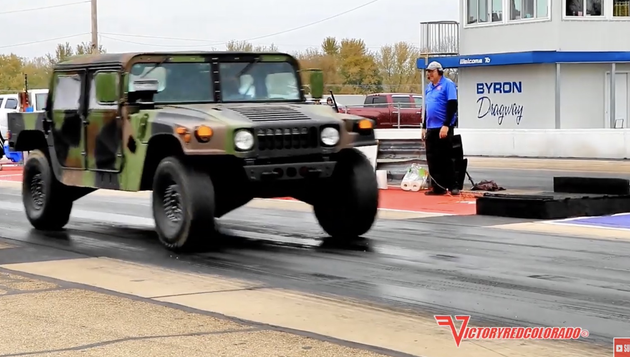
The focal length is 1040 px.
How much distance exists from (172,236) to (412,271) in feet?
8.53

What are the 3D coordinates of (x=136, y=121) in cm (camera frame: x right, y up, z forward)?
(-182, 58, 1060)

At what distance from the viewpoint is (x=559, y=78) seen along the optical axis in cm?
3694

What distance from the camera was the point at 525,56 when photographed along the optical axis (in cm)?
3692

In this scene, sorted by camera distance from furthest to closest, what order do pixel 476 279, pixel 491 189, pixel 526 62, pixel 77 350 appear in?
pixel 526 62 > pixel 491 189 > pixel 476 279 > pixel 77 350

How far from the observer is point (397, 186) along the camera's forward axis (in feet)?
57.9

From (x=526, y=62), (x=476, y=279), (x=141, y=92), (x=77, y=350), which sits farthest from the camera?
(x=526, y=62)

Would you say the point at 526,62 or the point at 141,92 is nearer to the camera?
the point at 141,92

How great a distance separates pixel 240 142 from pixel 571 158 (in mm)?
19618

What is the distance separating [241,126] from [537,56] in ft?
93.6

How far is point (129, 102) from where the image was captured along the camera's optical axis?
35.7ft

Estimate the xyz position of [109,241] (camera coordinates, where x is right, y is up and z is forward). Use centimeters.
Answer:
(-231, -70, 1167)

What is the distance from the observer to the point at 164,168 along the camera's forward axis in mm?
10220

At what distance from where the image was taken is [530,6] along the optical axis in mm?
37910

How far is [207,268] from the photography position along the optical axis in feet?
30.9

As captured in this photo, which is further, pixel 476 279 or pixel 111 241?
pixel 111 241

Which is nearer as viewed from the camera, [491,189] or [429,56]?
[491,189]

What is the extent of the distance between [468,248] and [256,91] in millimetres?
2901

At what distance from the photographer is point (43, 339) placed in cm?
656

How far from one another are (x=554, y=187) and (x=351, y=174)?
463 cm

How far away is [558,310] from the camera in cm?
720

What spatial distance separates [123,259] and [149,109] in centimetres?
163

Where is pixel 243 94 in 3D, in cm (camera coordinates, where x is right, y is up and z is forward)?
(-78, 91, 1128)
